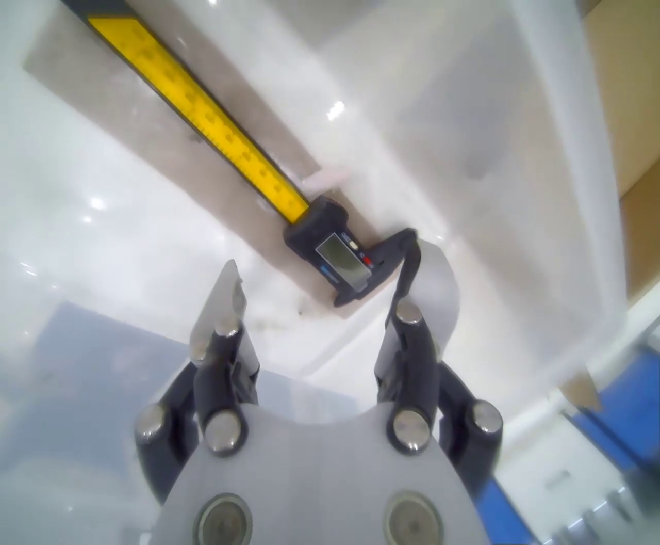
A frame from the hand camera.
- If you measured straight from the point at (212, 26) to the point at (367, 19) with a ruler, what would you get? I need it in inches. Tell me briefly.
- roughly 2.6 inches
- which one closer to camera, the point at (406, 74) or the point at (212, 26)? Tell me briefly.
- The point at (212, 26) sits closer.
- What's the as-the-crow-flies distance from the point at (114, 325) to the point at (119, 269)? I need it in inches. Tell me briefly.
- About 1.6 inches.
